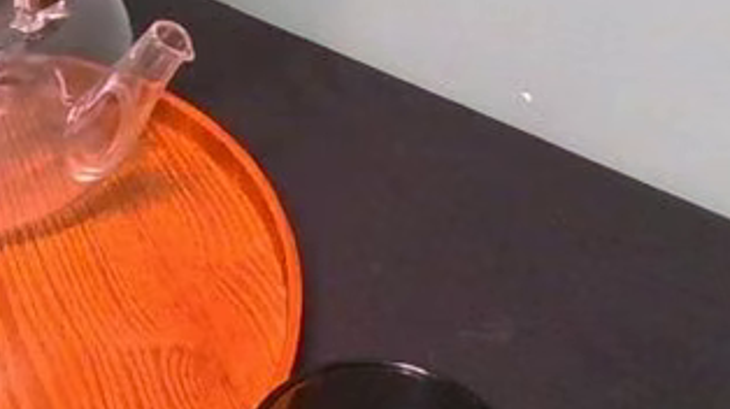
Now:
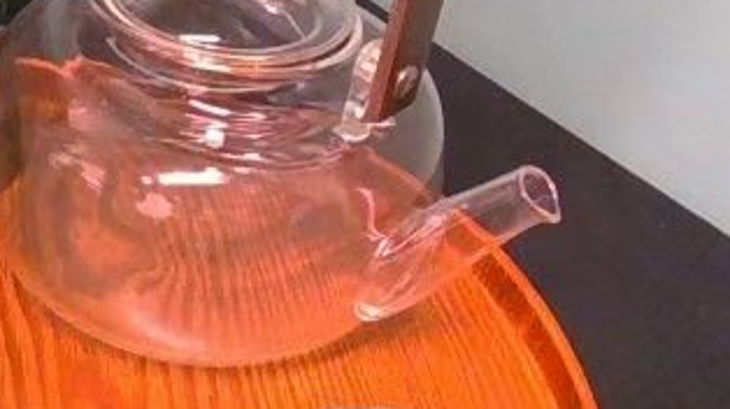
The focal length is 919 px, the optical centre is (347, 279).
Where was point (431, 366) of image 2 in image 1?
[159, 218]
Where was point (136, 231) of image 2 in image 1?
out of view
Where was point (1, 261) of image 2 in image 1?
out of view
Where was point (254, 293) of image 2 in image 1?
out of view
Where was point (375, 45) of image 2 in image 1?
out of view
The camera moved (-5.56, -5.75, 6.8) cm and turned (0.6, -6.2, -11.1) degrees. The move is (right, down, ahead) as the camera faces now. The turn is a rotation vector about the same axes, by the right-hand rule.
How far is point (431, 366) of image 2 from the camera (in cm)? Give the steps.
Match in image 1: (159, 218)
Lens distortion: small
With the camera's turn undone = (159, 218) rotated by (-0.6, 6.2, 11.1) degrees = (274, 203)
Disparity in y = 203 - 366 = -163 px
Pixels from centre = 203 - 279 = -76 px
Depth = (focal length * move down - pixels from centre * move ahead) / disparity = (919 * (-5.75) - (-76) * 6.8) / (-163) = (-5284.25 - (-516.8)) / (-163) = -4767.45 / (-163) = 29.2 cm
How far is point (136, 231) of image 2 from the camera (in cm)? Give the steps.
Match in image 1: out of view, so can't triangulate
Estimated depth ~ 24.5 cm
